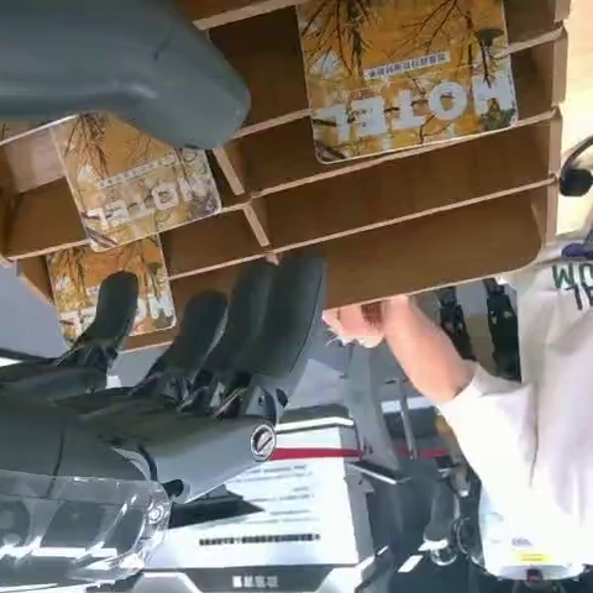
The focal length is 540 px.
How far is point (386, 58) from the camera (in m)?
0.146
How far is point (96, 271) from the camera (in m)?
0.218
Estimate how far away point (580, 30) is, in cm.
27.4
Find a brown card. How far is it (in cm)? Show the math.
Position in the image: (405, 58)
Edges: (306, 83), (508, 56)
Size in pixels = sqrt((508 - 306)**2 + (83 - 56)**2) = 204 px
Physical size ~ 5.3 cm
Depth = focal length * physical size / size in pixels = 540 * 5.3 / 204 = 14.0 cm
